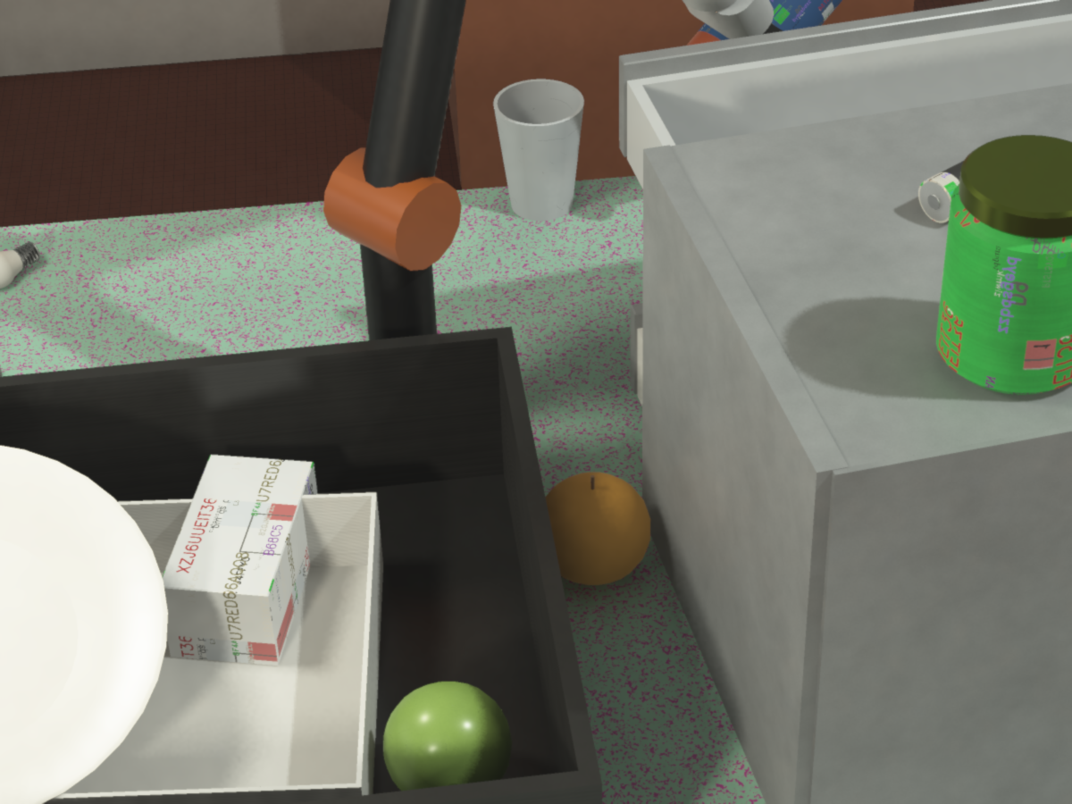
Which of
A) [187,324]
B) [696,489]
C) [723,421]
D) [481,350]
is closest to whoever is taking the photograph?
[723,421]

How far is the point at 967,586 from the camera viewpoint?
1135 mm

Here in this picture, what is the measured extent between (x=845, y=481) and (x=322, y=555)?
0.47 m

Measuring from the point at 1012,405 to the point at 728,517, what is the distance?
0.21m

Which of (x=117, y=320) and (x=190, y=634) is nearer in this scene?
(x=190, y=634)

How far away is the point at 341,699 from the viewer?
1344 mm

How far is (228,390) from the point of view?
143.6 cm

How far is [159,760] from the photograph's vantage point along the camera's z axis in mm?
1309

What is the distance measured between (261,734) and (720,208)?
418 millimetres

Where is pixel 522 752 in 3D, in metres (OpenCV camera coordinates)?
(-0.008, 0.209, 1.310)

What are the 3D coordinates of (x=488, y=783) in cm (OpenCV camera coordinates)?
(-2.5, 19.7, 113.8)

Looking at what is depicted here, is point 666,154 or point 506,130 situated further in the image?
point 506,130

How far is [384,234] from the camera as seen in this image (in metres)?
1.40

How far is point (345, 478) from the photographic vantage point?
149.4 centimetres

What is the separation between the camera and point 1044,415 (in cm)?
109.4

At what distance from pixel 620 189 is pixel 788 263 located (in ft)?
1.96

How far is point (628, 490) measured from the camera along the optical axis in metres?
1.40
